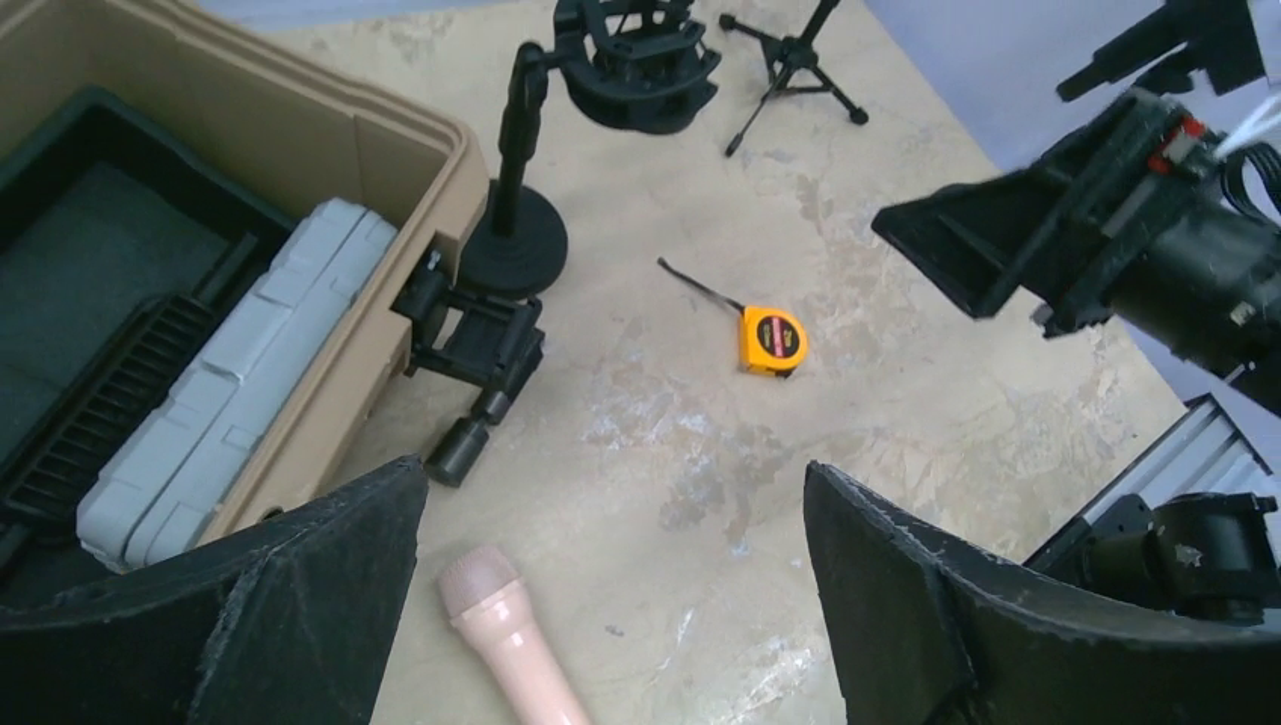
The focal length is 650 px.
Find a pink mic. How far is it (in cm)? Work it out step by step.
Pixel: (506, 635)
Edge pixels: (482, 661), (542, 632)
Span in pixels = sqrt((542 - 482)**2 + (661 - 632)**2) = 67 px
Real span ~ 3.7 cm
Depth = focal length * real span / span in pixels = 650 * 3.7 / 67 = 35.9 cm
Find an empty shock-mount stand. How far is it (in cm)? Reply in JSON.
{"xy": [521, 227], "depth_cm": 52.0}
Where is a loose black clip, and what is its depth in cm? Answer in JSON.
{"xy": [461, 446], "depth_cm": 42.3}
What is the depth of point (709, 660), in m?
0.443
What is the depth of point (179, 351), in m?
0.347
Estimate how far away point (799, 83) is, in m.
0.725
